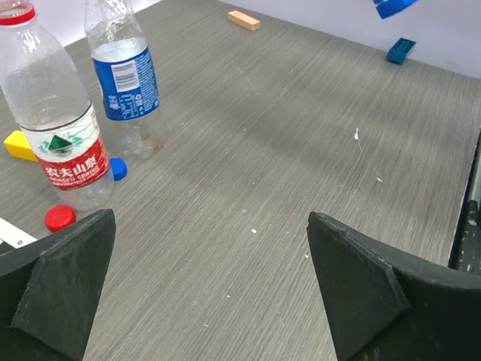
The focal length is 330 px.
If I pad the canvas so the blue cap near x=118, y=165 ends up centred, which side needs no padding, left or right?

right

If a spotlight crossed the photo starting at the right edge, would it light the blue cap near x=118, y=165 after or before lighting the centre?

after

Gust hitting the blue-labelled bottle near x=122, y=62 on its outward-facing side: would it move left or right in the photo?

right

